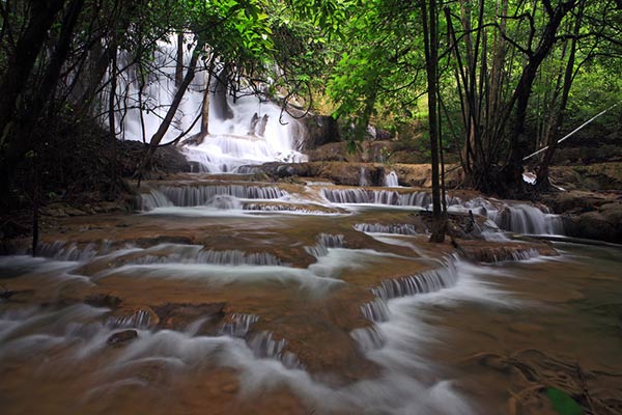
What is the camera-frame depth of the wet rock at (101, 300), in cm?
287.9
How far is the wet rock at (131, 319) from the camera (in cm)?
260.4
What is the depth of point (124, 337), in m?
2.418
